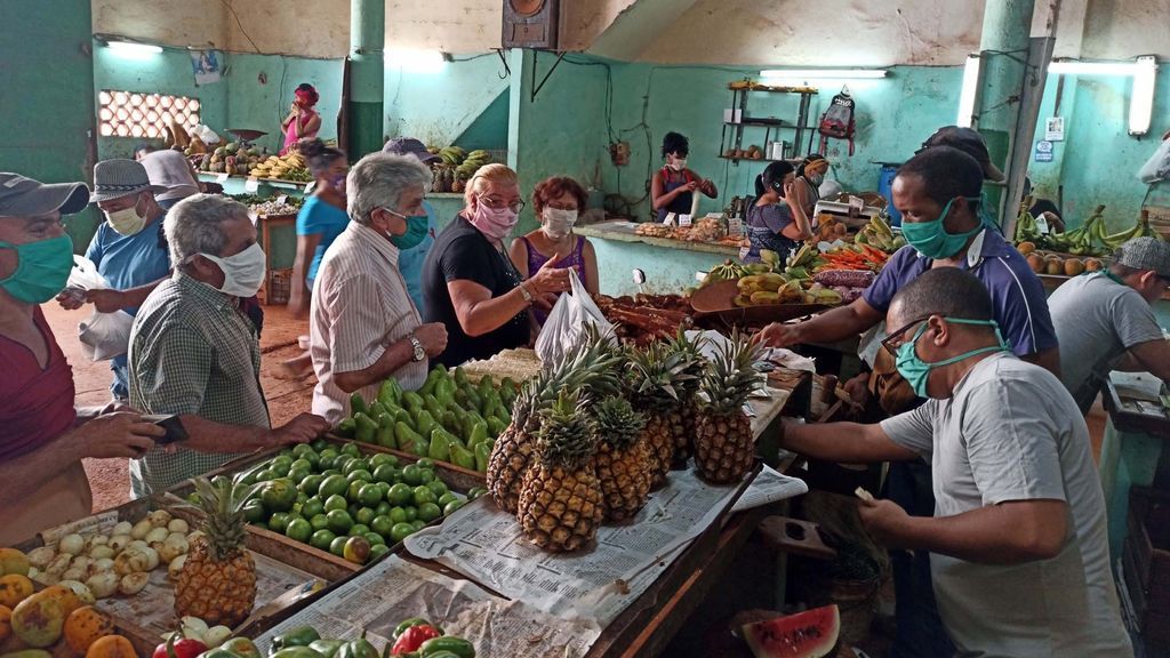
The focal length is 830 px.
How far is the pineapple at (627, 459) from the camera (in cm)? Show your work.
Endpoints: (622, 395), (626, 523)
Physical size ≈ 35.0 cm
Apparent size = √((626 - 622)² + (523 - 395)²) = 128 px
Depth = focal length · physical size / apparent size = 830 · 35.0 / 128 = 227.0 cm
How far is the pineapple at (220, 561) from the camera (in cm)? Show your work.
Endpoints: (226, 476), (210, 625)
Physical size ≈ 33.4 cm
Apparent size = √((226 - 210)² + (625 - 476)²) = 150 px
Depth = focal length · physical size / apparent size = 830 · 33.4 / 150 = 184.8 cm
